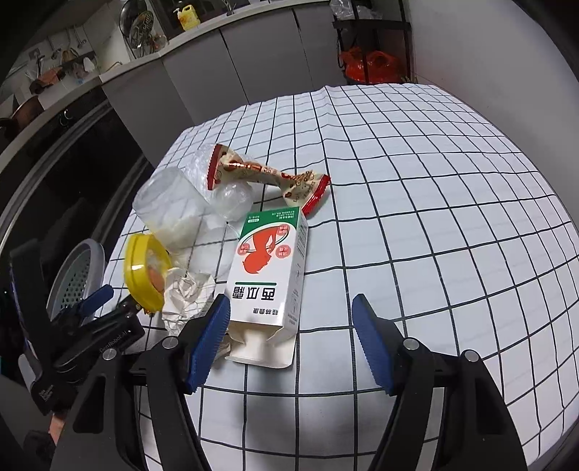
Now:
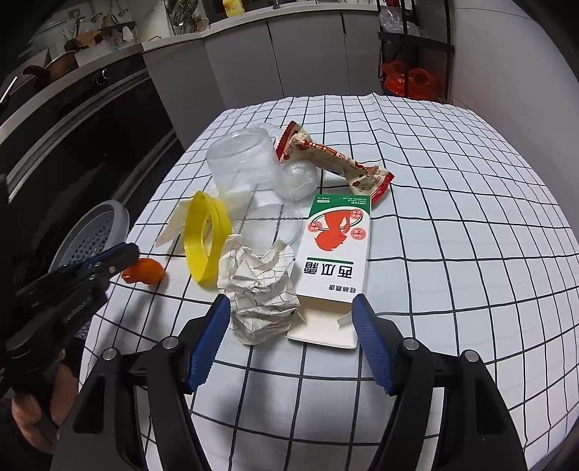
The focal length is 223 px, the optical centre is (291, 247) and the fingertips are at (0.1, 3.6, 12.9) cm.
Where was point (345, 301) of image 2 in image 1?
[267, 324]
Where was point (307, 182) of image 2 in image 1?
[240, 203]
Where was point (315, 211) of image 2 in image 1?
[245, 233]
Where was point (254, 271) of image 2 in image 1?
[184, 303]
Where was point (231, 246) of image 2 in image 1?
[172, 279]
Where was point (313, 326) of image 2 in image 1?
[250, 347]
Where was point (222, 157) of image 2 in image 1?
[144, 203]
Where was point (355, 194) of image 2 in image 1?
[288, 206]
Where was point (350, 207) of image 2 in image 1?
[277, 223]
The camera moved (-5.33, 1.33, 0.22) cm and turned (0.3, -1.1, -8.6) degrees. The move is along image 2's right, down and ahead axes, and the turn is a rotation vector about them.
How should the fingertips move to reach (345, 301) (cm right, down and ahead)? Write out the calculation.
In image 1: (267, 324)
Lens distortion: small
Corrected for the turn = (267, 324) rotated by (-0.3, 1.1, 8.6) degrees = (260, 321)
Parallax in x = 260 - 345 = -85 px
Pixels from centre = 260 - 291 = -31 px
Depth = (focal length × move right - pixels from centre × move ahead) / parallax = (223 × (-5.33) - (-31) × 0.22) / (-85) = (-1188.59 - (-6.82)) / (-85) = -1181.77 / (-85) = 13.9 cm
Right of the camera ≈ 3.5 cm
Down from the camera ≈ 3.5 cm
From the fingertips = (right, down, depth) - fingertips = (3.5, 3.5, 13.9) - (0.1, 3.6, 12.9) = (3.4, -0.1, 1.0) cm
Between the fingers? maybe
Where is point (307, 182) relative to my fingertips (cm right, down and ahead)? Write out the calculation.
In image 1: (240, 203)
Lens distortion: small
Corrected for the turn = (240, 203) rotated by (-0.3, 1.1, 8.6) degrees = (252, 198)
Parallax in x = 252 - 307 = -55 px
Pixels from centre = 252 - 291 = -39 px
Depth = (focal length × move right - pixels from centre × move ahead) / parallax = (223 × (-5.33) - (-39) × 0.22) / (-55) = (-1188.59 - (-8.58)) / (-55) = -1180.01 / (-55) = 21.5 cm
Right of the camera ≈ 1.7 cm
Down from the camera ≈ -6.4 cm
From the fingertips = (right, down, depth) - fingertips = (1.7, -6.4, 21.5) - (0.1, 3.6, 12.9) = (1.6, -10.0, 8.6) cm
Between the fingers? no
